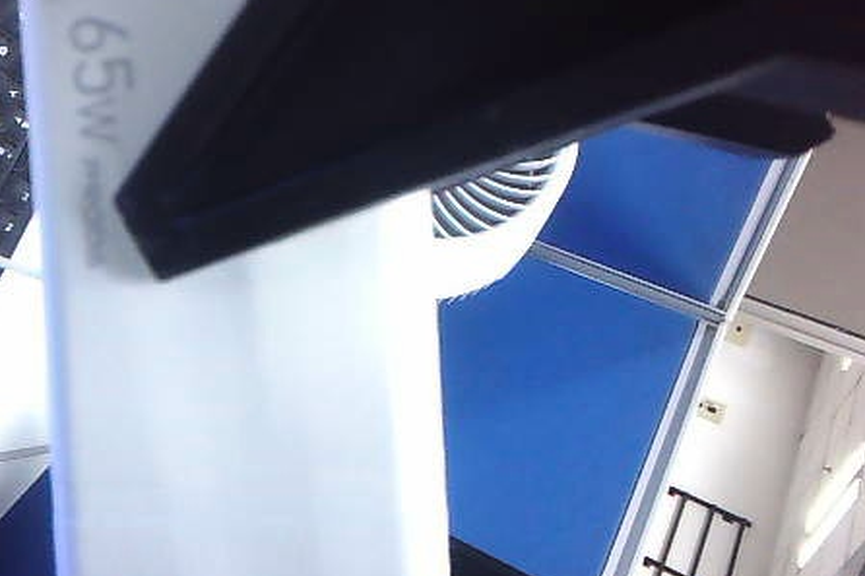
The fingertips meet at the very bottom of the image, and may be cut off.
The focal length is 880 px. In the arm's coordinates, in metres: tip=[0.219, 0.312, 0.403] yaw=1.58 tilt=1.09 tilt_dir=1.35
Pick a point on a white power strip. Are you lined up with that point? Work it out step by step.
White power strip: at (245, 406)
Going straight down, the gripper lands at: (237, 573)
Gap right in the image ≈ 0.010 m
Gap up in the image ≈ 0.015 m
Image right, in the arm's axes = (cos(yaw), sin(yaw)) = (cos(1.58), sin(1.58)) = (-0.009, 1.000)
Image up, in the arm's axes = (-sin(yaw), cos(yaw)) = (-1.000, -0.009)
Move = gap right * image right + gap up * image up = 0.010 * (-0.009, 1.000) + 0.015 * (-1.000, -0.009) = (-0.015, 0.010) m
Goal = tip + move = (0.219, 0.312) + (-0.015, 0.010) = (0.204, 0.322) m
Length of the move = sqrt((-0.015)^2 + 0.010^2) = 0.018 m
Lined up (within 0.02 m)? 0.018 < 0.02, so yes
